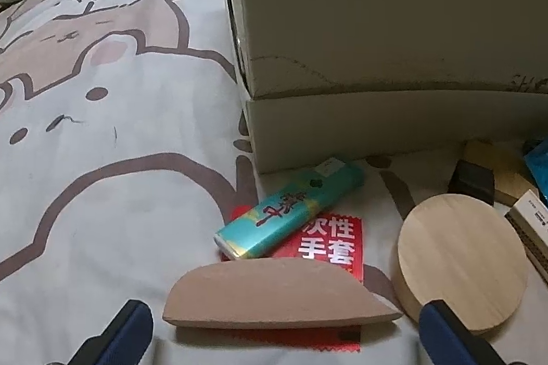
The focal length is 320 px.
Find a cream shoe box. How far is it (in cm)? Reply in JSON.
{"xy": [416, 42], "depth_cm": 11.7}
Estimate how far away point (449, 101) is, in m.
0.145
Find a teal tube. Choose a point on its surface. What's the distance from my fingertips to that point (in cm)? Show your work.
Where the fingertips would meet: at (281, 295), depth ≈ 13.1 cm
Teal tube: at (290, 209), depth ≈ 14.3 cm
Ahead = object depth - fingertip depth = 14.3 - 13.1 = 1.2 cm
Right of the fingertips ≈ 0.4 cm
Down from the fingertips ≈ -3.6 cm
Total distance = √(ahead² + right² + down²) = √(1.2² + 0.4² + (-3.6)²) = 3.8 cm
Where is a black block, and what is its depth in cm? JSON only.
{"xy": [473, 178], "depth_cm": 13.7}
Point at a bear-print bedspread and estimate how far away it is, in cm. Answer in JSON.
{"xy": [50, 146], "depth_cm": 18.5}
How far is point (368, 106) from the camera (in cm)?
14.3
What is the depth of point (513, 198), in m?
0.148
